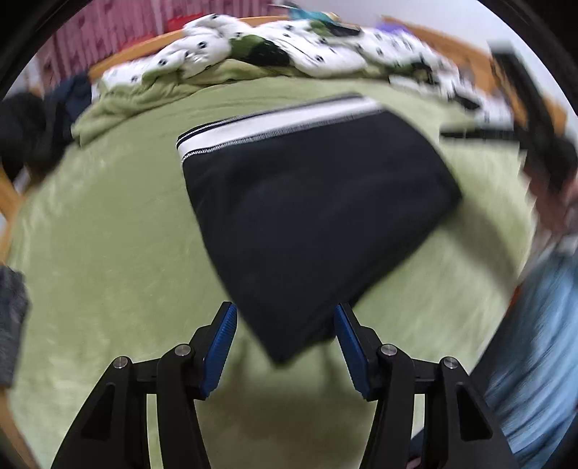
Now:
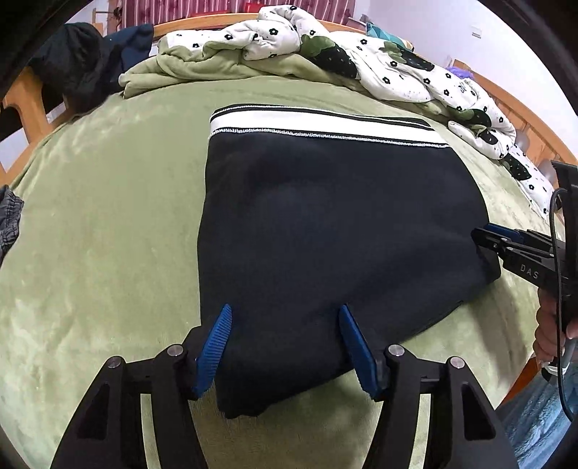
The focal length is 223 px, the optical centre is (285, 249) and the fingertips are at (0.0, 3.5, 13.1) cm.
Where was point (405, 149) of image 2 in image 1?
[348, 124]
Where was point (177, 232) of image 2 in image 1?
[177, 249]
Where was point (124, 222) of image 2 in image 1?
[128, 256]
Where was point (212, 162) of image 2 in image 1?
[193, 180]
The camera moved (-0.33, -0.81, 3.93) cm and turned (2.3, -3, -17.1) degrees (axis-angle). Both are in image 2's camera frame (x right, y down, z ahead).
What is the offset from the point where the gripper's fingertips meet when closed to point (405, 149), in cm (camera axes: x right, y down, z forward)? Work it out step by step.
In image 1: (348, 124)
Lens distortion: too large to triangulate
Estimated depth ≈ 21.8 cm
Right of the camera ≈ 14.3 cm
Down from the camera ≈ -12.0 cm
From the fingertips = (right, down, depth) − fingertips = (14.3, -12.0, 21.8) − (0.0, 3.5, 13.1) = (14.3, -15.5, 8.7) cm
If I closed now, would that point be between the fingertips? no
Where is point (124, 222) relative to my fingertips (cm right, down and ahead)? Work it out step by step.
In image 1: (128, 256)
Lens distortion: too large to triangulate
Estimated depth ≈ 17.8 cm
Right of the camera ≈ -16.0 cm
Down from the camera ≈ -2.8 cm
From the fingertips = (right, down, depth) − fingertips = (-16.0, -2.8, 17.8) − (0.0, 3.5, 13.1) = (-16.0, -6.3, 4.7) cm
If I closed now, would that point be between the fingertips? no
